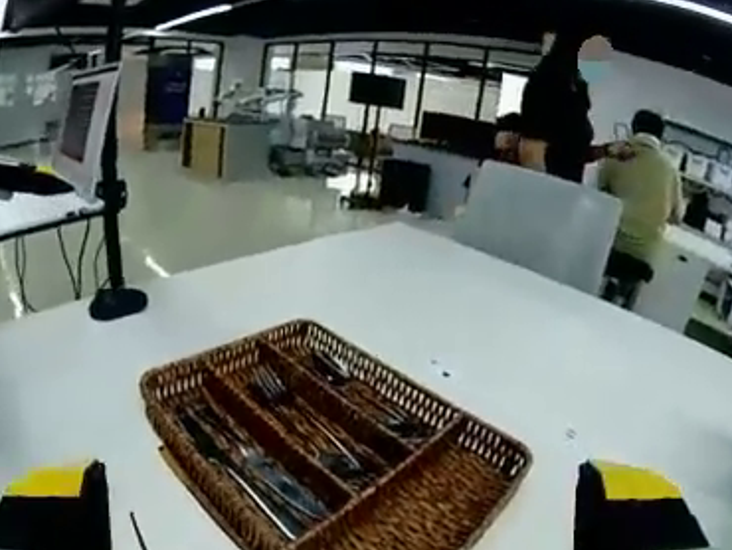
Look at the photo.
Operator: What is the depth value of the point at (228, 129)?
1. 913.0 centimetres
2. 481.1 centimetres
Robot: 2.
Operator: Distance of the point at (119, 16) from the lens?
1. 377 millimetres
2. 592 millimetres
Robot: 2.
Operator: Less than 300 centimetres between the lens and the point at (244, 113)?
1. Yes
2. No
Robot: 2.
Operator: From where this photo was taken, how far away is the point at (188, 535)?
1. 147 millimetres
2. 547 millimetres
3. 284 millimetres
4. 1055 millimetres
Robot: 3.
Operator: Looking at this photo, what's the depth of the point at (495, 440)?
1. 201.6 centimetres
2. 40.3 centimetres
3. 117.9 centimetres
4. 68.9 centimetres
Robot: 2.
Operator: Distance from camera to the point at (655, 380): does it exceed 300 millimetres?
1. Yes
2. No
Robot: 1.
